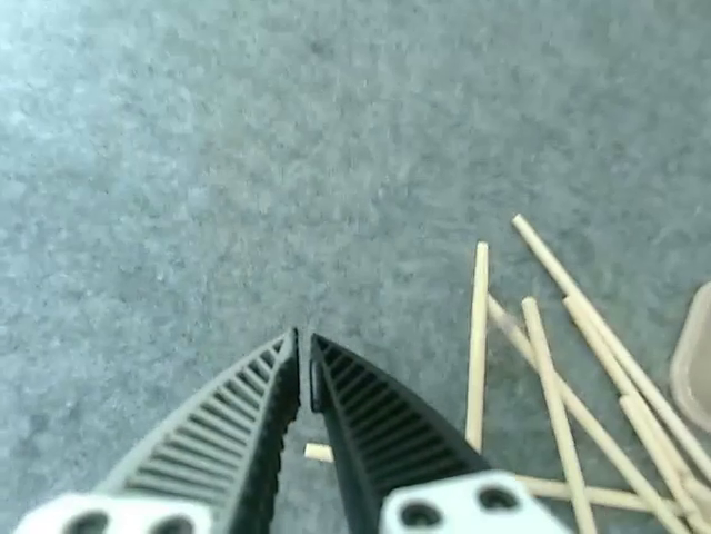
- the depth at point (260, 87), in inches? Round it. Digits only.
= 9
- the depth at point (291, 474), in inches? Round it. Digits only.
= 7
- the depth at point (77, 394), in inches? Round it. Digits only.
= 7
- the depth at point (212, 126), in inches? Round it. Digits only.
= 9
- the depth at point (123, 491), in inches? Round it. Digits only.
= 3
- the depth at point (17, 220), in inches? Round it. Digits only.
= 8
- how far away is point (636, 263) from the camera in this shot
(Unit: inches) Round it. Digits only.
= 8
